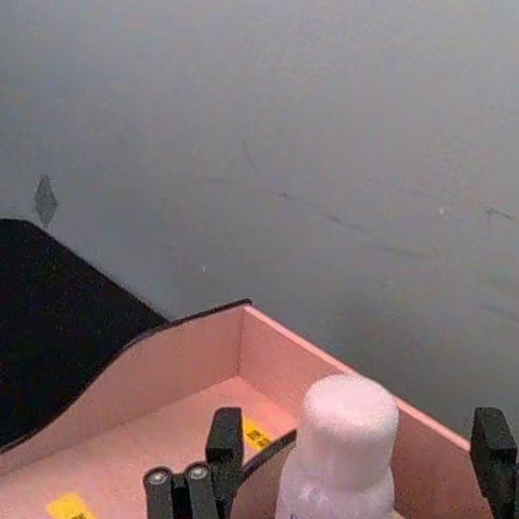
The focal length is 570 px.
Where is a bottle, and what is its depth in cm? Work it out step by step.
Position in the image: (338, 470)
Edge pixels: (286, 460), (392, 475)
Size in the image = √((392 - 286)² + (475 - 460)²) = 107 px
Real size ≈ 4.0 cm
Distance = focal length · real size / size in the image = 570 · 4.0 / 107 = 21.3 cm
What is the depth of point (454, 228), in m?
0.364
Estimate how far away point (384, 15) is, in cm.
36.3
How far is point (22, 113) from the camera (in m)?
0.749
